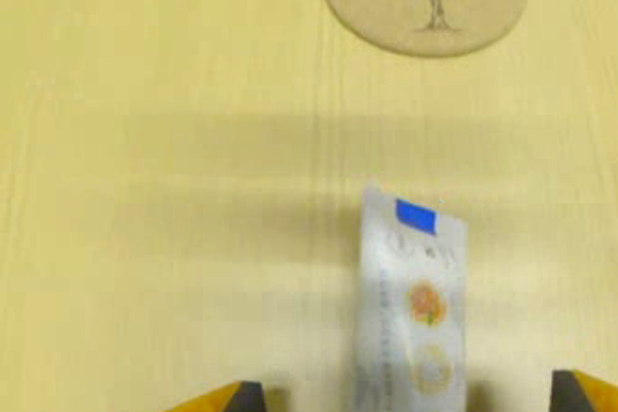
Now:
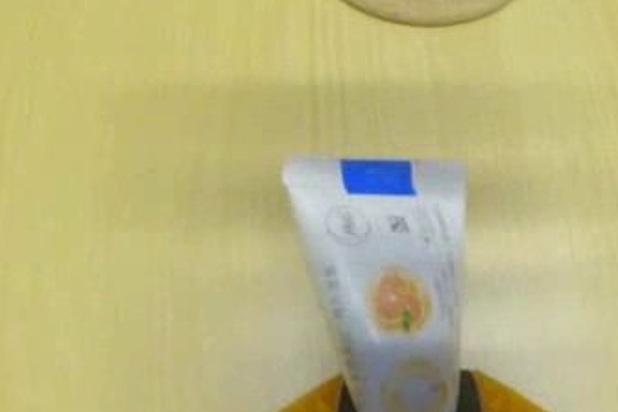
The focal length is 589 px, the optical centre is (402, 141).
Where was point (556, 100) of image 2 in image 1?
[533, 132]
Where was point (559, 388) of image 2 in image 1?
[516, 390]
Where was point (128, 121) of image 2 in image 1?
[147, 130]
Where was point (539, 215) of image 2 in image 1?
[509, 235]
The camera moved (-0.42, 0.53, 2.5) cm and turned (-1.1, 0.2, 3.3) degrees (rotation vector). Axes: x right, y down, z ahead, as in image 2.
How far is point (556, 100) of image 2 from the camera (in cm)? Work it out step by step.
Same point in image 1: (533, 132)
Lens distortion: small
Corrected for the turn = (533, 132) rotated by (1.1, -0.2, -3.3) degrees = (530, 113)
Disparity in x = 530 − 556 = -26 px
Pixels from centre = 530 − 402 = 128 px
Depth = (focal length × move right − pixels from centre × move ahead) ÷ disparity = (589 × (-0.42) − 128 × 2.5) ÷ (-26) = (-247.38 − 320) ÷ (-26) = -567.38 ÷ (-26) = 21.8 cm
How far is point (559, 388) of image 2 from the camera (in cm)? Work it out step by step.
Same point in image 1: (516, 390)
Lens distortion: too large to triangulate
Depth by eye ≈ 16.8 cm
